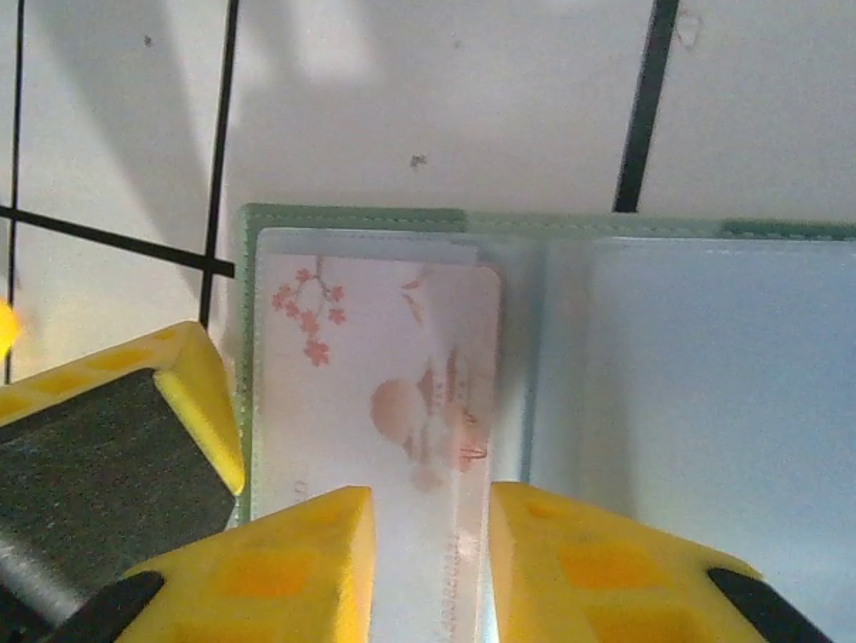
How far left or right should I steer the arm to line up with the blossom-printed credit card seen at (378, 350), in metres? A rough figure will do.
The lateral shift required before the jaws line up with the blossom-printed credit card seen at (378, 350) is 0.01 m left.
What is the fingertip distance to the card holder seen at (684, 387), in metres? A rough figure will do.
The gap between the jaw tips and the card holder seen at (684, 387) is about 0.05 m.
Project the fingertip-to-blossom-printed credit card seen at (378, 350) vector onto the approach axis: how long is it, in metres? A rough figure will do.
Projected onto the approach axis, the distance from the fingertips to the blossom-printed credit card seen at (378, 350) comes to 0.04 m.
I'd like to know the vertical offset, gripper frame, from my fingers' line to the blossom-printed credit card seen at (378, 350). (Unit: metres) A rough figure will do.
To line the gripper up with the blossom-printed credit card seen at (378, 350) in its own frame, it must move 0.01 m up.
